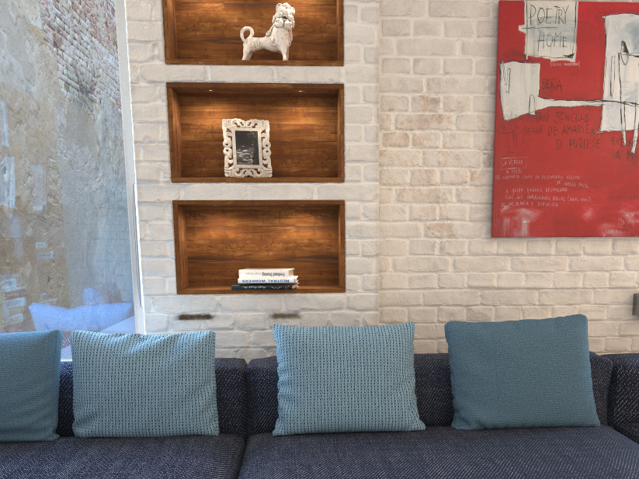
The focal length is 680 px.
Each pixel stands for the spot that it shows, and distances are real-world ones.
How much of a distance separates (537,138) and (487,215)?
1.23ft

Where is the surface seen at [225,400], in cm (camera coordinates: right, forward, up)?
(-35, 250, -60)

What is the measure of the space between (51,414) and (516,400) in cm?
166

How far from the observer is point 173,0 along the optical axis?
9.56ft

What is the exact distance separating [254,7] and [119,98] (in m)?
0.68

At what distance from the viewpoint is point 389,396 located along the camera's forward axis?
2.34 metres

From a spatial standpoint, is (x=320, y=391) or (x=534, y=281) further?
(x=534, y=281)

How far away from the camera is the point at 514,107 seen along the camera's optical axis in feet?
9.67

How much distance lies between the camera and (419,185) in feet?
9.75

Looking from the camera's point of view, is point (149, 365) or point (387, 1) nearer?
point (149, 365)

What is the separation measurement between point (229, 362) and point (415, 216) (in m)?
1.03

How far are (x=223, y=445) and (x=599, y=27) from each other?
7.46 ft

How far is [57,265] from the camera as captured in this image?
303 centimetres

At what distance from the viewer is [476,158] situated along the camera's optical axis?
2978mm

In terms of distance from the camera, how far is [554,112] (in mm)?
2951

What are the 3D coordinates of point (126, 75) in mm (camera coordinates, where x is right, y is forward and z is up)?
(-789, 2979, 655)

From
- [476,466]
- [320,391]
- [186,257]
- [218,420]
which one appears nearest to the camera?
[476,466]

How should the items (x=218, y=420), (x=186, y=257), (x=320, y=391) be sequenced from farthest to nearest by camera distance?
(x=186, y=257) > (x=218, y=420) > (x=320, y=391)

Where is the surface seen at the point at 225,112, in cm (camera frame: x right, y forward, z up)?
(-38, 295, 51)

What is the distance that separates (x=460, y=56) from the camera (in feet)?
9.76

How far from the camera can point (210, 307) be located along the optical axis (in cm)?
278

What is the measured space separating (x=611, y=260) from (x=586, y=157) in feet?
1.52

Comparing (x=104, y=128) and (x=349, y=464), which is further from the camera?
(x=104, y=128)
